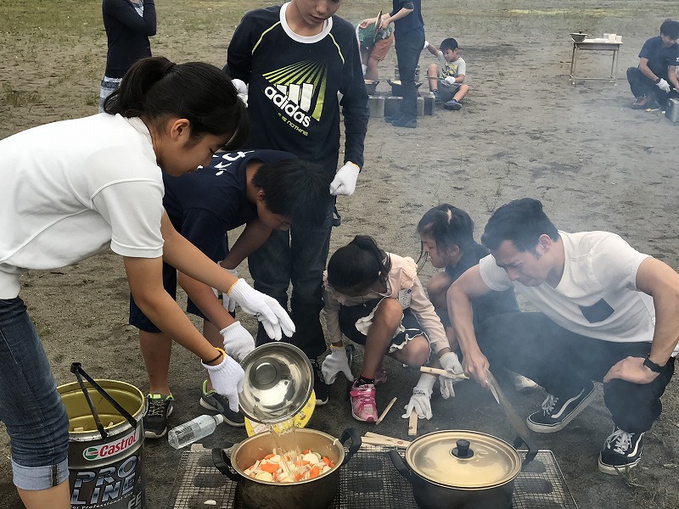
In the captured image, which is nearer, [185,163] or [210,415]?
[185,163]

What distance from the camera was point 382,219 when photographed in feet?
21.2

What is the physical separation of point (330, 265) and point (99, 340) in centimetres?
164

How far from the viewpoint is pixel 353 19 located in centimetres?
1947

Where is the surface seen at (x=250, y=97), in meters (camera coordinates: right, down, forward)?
(-0.48, -0.84, 3.98)

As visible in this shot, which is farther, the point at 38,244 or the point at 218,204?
the point at 218,204

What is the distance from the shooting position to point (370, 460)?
3.13 metres

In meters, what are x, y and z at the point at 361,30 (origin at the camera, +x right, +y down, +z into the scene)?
(0.35, -3.47, 11.45)

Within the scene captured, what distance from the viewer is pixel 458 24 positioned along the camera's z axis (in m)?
21.0

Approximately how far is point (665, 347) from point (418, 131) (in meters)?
6.88

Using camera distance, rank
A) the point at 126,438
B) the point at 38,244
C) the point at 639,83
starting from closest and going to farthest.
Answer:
the point at 38,244 → the point at 126,438 → the point at 639,83

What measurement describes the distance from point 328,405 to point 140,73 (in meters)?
2.24

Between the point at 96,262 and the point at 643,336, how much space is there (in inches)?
157

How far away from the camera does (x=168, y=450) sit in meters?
3.51

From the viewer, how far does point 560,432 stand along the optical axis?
3682 mm

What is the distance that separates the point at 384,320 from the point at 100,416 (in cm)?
147

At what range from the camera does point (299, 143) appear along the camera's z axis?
13.1ft

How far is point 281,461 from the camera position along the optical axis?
2900 millimetres

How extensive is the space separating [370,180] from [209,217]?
445 centimetres

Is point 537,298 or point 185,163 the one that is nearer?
point 185,163

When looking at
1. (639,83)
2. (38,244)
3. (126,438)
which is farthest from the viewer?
(639,83)

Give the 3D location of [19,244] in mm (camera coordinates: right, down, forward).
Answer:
(-931, -28, 2148)

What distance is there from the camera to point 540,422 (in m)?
3.68
